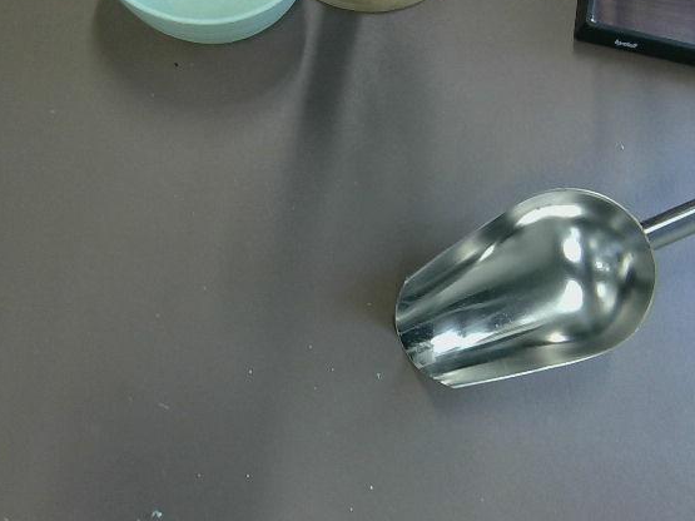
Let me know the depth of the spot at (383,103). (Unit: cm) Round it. 38 centimeters
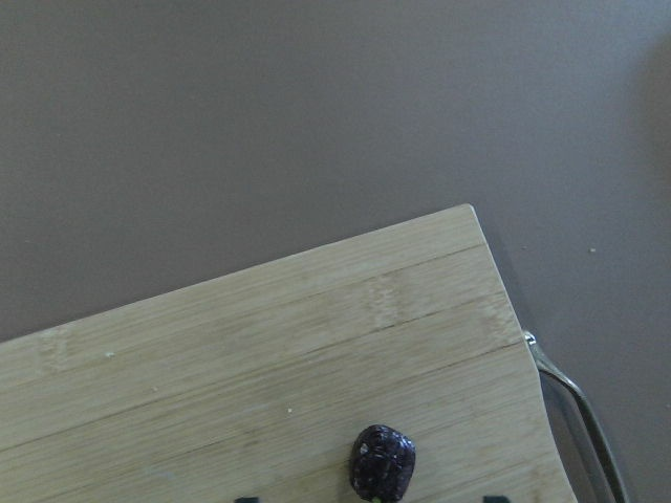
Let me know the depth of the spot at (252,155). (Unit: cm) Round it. 24 centimeters
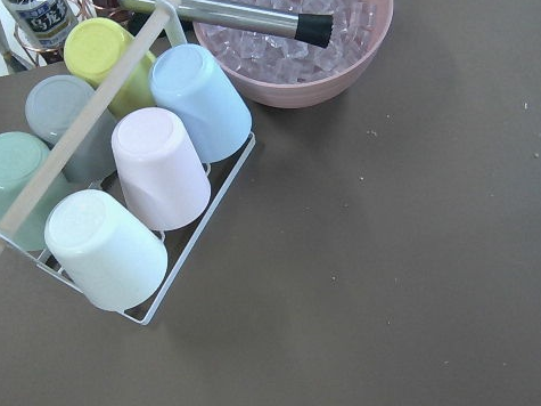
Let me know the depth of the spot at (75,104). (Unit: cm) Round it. 43 centimeters
